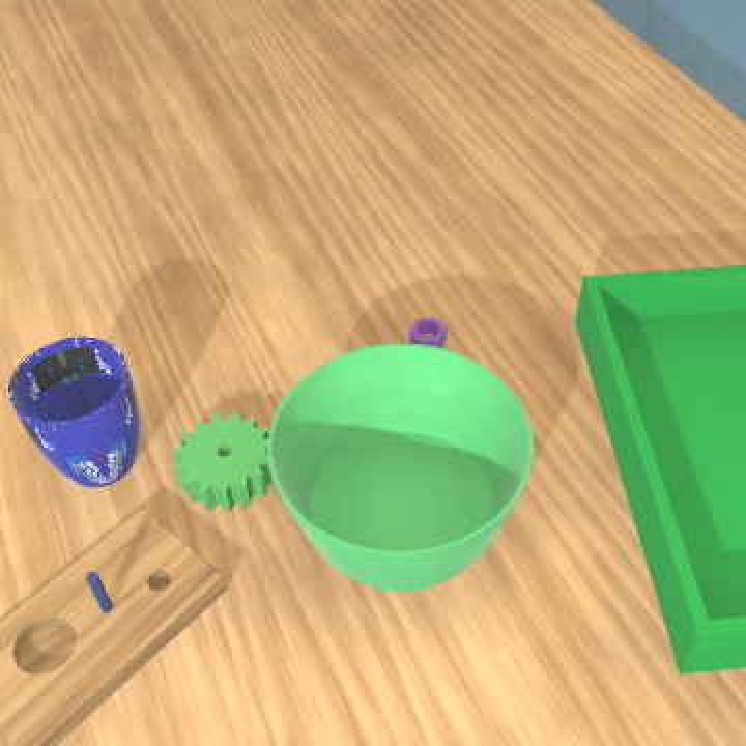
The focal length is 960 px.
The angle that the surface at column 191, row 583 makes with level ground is 1 deg.
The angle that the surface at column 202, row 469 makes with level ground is 1 deg.
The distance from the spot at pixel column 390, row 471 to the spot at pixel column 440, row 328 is 3.4 inches.
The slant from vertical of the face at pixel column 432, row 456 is 90 deg.
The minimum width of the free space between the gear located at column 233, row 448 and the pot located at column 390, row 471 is 0.5 inches.
